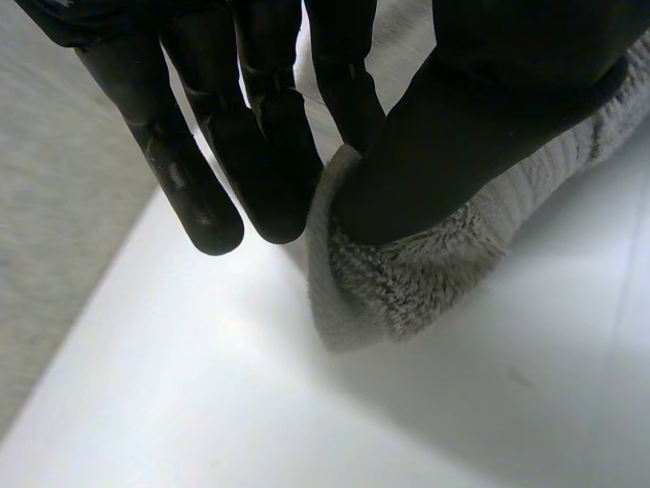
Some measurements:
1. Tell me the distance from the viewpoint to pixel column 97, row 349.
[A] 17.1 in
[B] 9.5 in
A
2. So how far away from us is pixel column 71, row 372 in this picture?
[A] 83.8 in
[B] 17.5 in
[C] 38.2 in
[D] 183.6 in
B
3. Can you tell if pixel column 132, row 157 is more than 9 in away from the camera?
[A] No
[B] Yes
B
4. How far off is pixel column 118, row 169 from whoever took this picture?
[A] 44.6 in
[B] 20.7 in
B
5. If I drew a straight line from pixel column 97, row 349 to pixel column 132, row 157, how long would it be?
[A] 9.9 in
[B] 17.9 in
A
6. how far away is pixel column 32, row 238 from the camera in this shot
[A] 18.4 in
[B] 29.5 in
A
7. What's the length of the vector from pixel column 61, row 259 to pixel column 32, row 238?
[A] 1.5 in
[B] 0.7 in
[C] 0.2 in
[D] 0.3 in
A
